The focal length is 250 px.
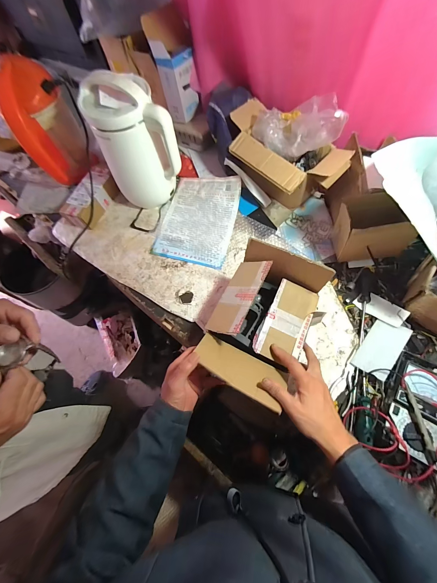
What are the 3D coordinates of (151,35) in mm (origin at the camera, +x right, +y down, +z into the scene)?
(-168, -643, 630)

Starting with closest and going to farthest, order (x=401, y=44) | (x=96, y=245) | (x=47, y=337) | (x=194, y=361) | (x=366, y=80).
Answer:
(x=194, y=361)
(x=401, y=44)
(x=366, y=80)
(x=96, y=245)
(x=47, y=337)

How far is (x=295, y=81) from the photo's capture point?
62.0 cm

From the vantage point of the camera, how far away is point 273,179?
61.1cm

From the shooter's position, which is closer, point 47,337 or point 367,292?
point 367,292

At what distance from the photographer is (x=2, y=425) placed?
0.955 feet

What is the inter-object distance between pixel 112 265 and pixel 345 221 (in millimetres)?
590

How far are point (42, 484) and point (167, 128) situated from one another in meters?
0.82

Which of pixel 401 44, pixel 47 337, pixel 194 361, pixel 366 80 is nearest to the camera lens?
pixel 194 361

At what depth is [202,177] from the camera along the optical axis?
78.1 centimetres

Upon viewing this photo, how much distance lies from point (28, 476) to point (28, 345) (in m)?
0.34

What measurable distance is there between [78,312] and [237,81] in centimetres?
119.9

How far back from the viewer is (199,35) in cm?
63.3

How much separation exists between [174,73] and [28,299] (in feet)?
3.49

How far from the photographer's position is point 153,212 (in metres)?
0.76

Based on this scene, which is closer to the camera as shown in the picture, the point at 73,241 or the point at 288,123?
the point at 288,123

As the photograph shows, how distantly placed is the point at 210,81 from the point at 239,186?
0.32 m

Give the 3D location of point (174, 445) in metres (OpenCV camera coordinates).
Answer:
(-0.069, 0.239, 0.389)

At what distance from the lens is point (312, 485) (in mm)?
594

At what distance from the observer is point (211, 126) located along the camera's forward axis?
69.2 cm

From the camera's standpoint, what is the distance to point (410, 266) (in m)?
0.62

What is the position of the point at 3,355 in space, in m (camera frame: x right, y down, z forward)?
(-0.278, 0.083, 0.324)

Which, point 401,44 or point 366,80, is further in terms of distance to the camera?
point 366,80
